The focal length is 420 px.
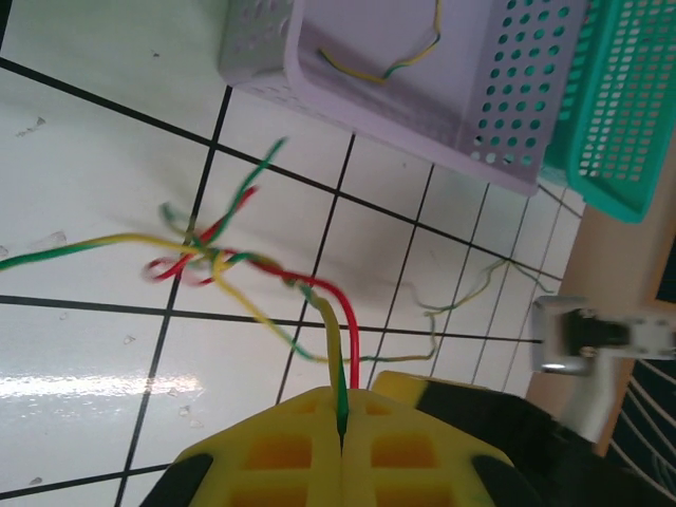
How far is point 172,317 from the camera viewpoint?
0.244 metres

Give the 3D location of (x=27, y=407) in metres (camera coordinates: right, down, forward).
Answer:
(-0.152, 0.075, 0.204)

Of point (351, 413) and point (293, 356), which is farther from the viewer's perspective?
point (293, 356)

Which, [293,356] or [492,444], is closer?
[492,444]

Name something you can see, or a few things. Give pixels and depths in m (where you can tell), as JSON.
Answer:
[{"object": "knot", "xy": [209, 256], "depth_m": 0.249}, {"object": "green-and-yellow wire", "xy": [336, 338]}, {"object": "yellow-green wire", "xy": [376, 78]}, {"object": "lilac basket", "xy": [496, 127], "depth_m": 0.361}, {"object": "loose thin wire", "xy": [481, 290]}]

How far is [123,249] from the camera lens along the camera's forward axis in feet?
0.714

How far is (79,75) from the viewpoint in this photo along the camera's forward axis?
7.42 inches

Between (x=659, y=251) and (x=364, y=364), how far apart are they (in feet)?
1.715

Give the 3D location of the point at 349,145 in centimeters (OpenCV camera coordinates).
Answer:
(0.9, -8.0, 30.2)

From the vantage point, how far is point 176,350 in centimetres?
25.0

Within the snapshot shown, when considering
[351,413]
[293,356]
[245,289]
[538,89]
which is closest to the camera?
[351,413]

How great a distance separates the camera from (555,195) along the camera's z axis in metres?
0.556

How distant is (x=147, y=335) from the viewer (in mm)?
236

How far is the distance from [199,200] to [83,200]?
0.058m

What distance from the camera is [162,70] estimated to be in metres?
0.210

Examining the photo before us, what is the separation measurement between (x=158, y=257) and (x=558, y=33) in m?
0.344

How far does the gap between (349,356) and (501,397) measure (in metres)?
0.164

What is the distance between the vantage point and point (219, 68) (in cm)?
22.7
